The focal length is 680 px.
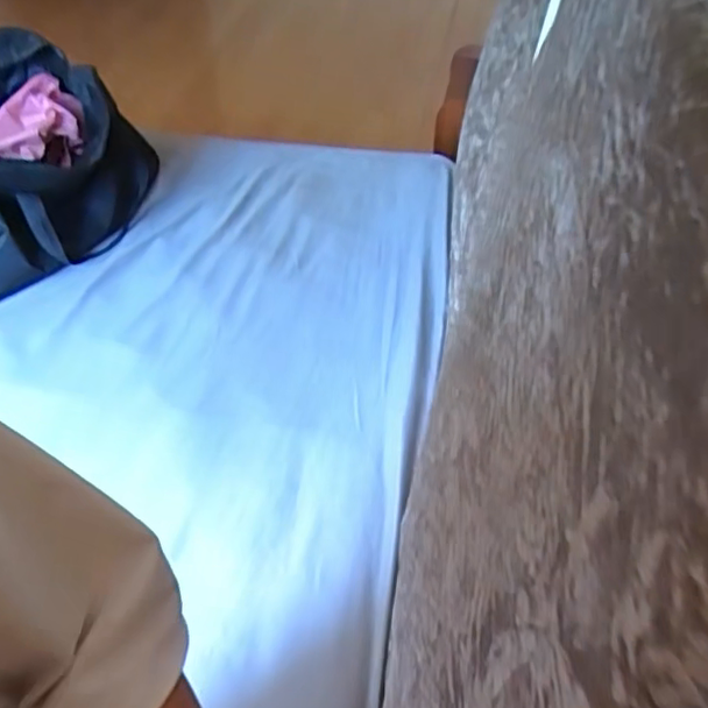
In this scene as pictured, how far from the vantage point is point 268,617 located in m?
0.868

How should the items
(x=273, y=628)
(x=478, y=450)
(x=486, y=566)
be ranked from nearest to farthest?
(x=486, y=566) < (x=478, y=450) < (x=273, y=628)

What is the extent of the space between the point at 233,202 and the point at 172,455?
0.647m

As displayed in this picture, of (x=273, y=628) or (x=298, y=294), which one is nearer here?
(x=273, y=628)

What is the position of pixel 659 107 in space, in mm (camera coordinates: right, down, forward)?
(102, -82, 228)

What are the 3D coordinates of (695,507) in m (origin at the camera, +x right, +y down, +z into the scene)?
(0.071, 0.032, 0.139)

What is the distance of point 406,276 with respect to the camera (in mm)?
1333

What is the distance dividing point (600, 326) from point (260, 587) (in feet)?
2.445

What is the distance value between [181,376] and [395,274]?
1.511 feet

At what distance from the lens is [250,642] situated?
858 mm

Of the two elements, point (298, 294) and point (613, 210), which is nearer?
point (613, 210)

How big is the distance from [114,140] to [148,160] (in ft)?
0.287

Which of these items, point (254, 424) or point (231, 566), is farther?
point (254, 424)

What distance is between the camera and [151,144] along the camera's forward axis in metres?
1.580

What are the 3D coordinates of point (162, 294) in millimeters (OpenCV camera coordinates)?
(-374, -115, 1324)

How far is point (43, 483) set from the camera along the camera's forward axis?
295 mm

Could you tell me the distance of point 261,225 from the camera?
1420 mm

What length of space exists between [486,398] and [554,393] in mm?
156

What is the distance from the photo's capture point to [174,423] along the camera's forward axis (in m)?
1.092

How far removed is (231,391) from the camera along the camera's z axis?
44.45 inches

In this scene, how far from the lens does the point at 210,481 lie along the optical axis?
101.6cm

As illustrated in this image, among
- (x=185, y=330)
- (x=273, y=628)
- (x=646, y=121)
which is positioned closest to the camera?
(x=646, y=121)

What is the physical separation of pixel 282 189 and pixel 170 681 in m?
1.315
